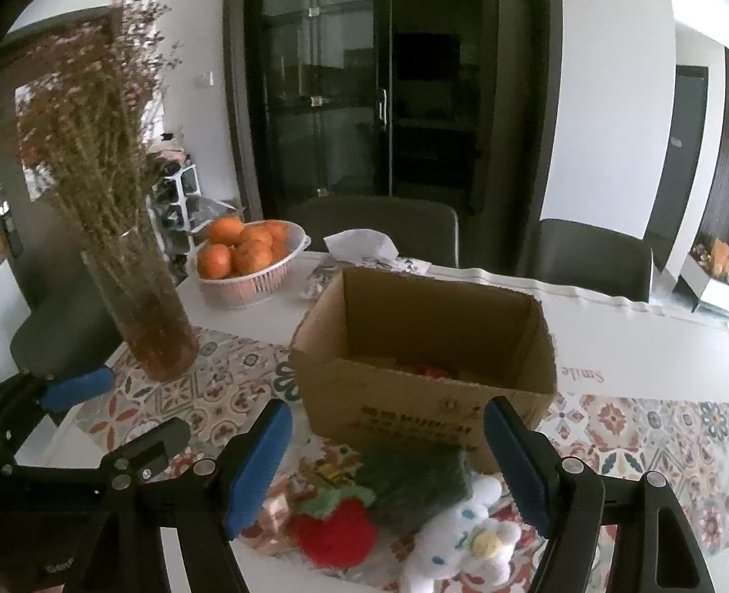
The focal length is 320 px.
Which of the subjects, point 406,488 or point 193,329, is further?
point 193,329

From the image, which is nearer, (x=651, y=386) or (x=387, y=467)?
(x=387, y=467)

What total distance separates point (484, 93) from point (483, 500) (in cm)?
159.2

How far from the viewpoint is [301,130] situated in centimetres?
147.7

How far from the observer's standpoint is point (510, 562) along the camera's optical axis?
20.9cm

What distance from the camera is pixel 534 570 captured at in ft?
0.64

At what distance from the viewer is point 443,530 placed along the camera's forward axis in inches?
8.22

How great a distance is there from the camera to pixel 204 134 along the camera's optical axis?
1.47 meters

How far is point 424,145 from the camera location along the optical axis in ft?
4.74

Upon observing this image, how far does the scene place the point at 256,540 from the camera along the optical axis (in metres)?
0.25

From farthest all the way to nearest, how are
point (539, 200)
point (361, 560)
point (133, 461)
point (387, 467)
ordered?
point (539, 200) > point (387, 467) > point (361, 560) > point (133, 461)

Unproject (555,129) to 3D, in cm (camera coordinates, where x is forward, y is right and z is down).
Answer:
(101.8, 77.7, -71.9)

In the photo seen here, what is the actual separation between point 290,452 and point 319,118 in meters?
1.53

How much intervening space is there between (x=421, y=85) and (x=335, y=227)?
1071 millimetres

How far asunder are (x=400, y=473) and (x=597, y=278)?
646 mm

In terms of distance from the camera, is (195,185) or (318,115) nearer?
(318,115)

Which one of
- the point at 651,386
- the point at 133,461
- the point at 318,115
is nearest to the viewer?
the point at 133,461

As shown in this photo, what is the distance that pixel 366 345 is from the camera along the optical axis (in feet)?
1.43

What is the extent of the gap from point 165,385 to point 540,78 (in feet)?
5.43

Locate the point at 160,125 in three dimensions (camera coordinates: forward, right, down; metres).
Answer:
(1.457, -1.279, -1.073)

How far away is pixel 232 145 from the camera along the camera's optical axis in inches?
58.34

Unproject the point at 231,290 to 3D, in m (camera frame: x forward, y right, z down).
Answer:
(0.536, -0.239, -0.014)

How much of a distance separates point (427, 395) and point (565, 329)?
391 millimetres
